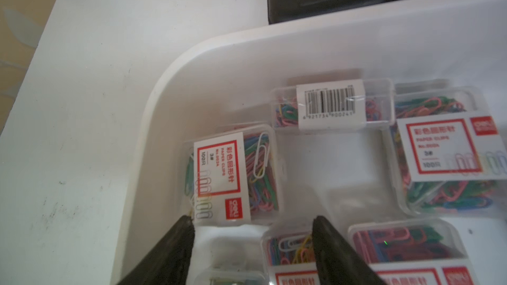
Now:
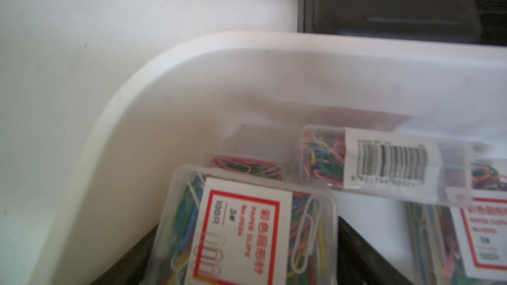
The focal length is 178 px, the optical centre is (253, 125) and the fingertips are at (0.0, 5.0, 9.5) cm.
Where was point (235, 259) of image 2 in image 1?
[217, 179]
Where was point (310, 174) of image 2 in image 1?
[280, 124]
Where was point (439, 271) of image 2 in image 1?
[400, 184]
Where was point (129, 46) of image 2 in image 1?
[157, 64]
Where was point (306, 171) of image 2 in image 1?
[278, 122]
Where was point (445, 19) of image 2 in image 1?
out of view
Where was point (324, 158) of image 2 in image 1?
[287, 110]
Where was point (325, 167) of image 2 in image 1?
[289, 116]
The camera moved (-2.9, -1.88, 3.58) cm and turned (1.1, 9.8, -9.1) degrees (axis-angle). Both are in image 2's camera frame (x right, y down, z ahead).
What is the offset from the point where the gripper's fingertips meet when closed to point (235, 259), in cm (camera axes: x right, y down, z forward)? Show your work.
In image 1: (217, 179)
Lens distortion: small
Without the rotation = (217, 179) rotated by (-1.1, -9.8, 9.1) degrees = (175, 177)
Disparity in y = 177 - 259 = -82 px
Pixels from centre = 177 - 125 = 52 px
Depth = (focal length × move down - pixels from centre × move ahead) / disparity = (178 × (-1.88) - 52 × 3.58) / (-82) = (-334.64 - 186.16) / (-82) = -520.8 / (-82) = 6.4 cm
Right of the camera ≈ -0.7 cm
Down from the camera ≈ 4.5 cm
Offset = (right, down, depth) - fingertips = (-0.7, 4.5, 6.4) - (0.0, 5.0, 9.5) = (-0.7, -0.5, -3.1) cm
Between the fingers? no
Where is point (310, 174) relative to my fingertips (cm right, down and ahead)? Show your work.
In image 1: (280, 124)
Lens distortion: small
Without the rotation = (280, 124) rotated by (-1.1, -9.8, 9.1) degrees = (249, 129)
Disparity in x = 249 - 310 = -61 px
Pixels from centre = 249 - 253 = -4 px
Depth = (focal length × move right - pixels from centre × move ahead) / disparity = (178 × (-2.9) - (-4) × 3.58) / (-61) = (-516.2 - (-14.32)) / (-61) = -501.88 / (-61) = 8.2 cm
Right of the camera ≈ 2.6 cm
Down from the camera ≈ 2.1 cm
Offset = (right, down, depth) - fingertips = (2.6, 2.1, 8.2) - (0.0, 5.0, 9.5) = (2.6, -2.9, -1.3) cm
Between the fingers? no
